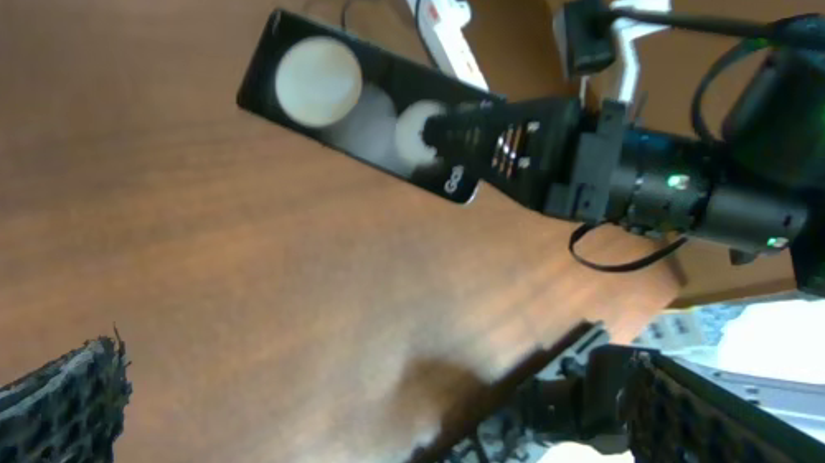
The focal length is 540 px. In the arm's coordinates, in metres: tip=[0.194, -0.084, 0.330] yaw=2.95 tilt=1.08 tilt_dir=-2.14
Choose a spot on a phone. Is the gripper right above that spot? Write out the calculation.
Phone: at (330, 88)
Spot straight below the gripper: (77, 452)
Gap right in the image ~ 0.068 m
Gap up in the image ~ 0.210 m
Image right, in the arm's axes = (cos(yaw), sin(yaw)) = (cos(2.95), sin(2.95)) = (-0.982, 0.190)
Image up, in the arm's axes = (-sin(yaw), cos(yaw)) = (-0.190, -0.982)
Move = gap right * image right + gap up * image up = 0.068 * (-0.982, 0.190) + 0.210 * (-0.190, -0.982) = (-0.107, -0.193) m
New position = tip + move = (0.194, -0.084) + (-0.107, -0.193) = (0.087, -0.277) m
Length of the move = sqrt((-0.107)**2 + (-0.193)**2) = 0.221 m
Lined up (within 0.02 m)? 0.221 >= 0.02, so no
